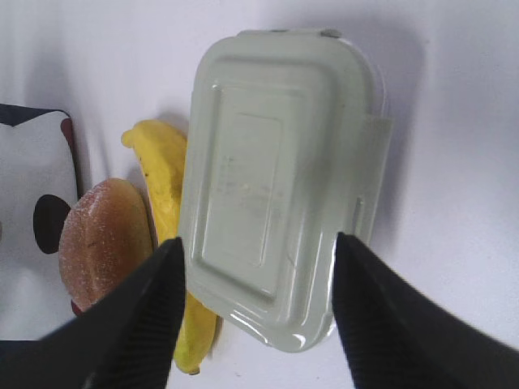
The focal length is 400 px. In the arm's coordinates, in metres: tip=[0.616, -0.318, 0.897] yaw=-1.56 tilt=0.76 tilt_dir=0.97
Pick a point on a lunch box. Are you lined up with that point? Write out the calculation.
Lunch box: pixel (276, 179)
Spot straight below the gripper: (383, 224)
Error right in the picture: about -0.027 m
Error up in the picture: about 0.024 m
Picture right, in the arm's axes = (cos(yaw), sin(yaw)) = (cos(-1.56), sin(-1.56)) = (0.011, -1.000)
Picture up, in the arm's axes = (-sin(yaw), cos(yaw)) = (1.000, 0.011)
Move = error right * picture right + error up * picture up = -0.027 * (0.011, -1.000) + 0.024 * (1.000, 0.011) = (0.024, 0.027) m
New position = tip + move = (0.616, -0.318) + (0.024, 0.027) = (0.640, -0.291) m
Distance to move = sqrt(0.024^2 + 0.027^2) = 0.036 m
Lined up (within 0.02 m)? 0.036 >= 0.02, so no
